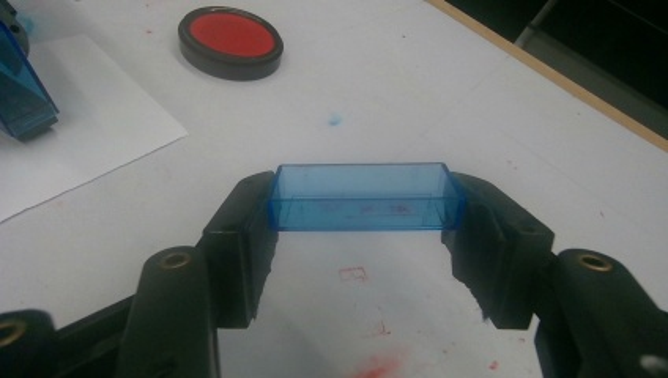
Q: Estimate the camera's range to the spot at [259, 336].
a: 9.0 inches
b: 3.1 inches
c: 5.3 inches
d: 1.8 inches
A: c
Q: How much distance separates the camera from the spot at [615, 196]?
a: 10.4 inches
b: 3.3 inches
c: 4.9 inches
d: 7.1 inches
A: a
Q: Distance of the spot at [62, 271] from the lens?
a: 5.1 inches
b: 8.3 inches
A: a
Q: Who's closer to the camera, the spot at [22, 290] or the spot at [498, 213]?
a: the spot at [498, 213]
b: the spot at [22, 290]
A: a
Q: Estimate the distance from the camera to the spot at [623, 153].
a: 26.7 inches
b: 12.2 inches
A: b
